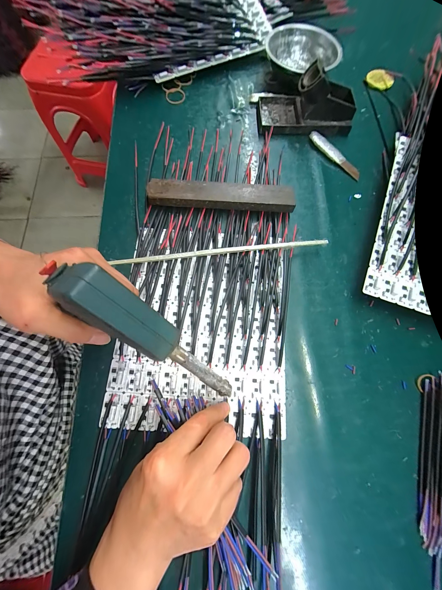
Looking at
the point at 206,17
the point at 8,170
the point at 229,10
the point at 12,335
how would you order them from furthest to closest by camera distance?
the point at 8,170 → the point at 229,10 → the point at 206,17 → the point at 12,335

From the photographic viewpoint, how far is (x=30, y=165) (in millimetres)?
1156

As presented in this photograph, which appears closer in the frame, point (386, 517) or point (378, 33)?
point (386, 517)

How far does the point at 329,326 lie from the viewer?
27.6 centimetres

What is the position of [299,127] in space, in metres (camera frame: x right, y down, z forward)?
(0.126, -0.270, 0.358)

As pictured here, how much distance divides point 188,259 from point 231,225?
8.0 centimetres

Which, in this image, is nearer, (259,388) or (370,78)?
(259,388)

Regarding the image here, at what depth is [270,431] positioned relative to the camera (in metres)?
0.24

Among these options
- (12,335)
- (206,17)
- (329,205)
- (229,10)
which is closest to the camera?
(12,335)

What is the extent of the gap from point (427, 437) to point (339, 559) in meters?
0.15

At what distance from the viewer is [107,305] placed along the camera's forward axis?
138 mm

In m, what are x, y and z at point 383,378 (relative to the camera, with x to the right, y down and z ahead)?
(0.190, 0.098, 0.260)

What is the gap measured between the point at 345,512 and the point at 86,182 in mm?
1383

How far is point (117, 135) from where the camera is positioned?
13.78 inches

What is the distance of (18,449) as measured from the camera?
0.21 m

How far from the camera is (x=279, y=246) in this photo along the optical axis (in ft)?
0.94

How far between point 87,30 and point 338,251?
49.2 centimetres

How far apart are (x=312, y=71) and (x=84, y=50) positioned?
34.4cm

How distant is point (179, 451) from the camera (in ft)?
0.56

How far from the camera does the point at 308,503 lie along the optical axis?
0.727 ft

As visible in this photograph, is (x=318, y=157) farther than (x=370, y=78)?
No

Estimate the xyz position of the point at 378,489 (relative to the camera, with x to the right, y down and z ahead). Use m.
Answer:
(0.160, 0.198, 0.226)

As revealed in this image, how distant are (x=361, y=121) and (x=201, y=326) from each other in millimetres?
442
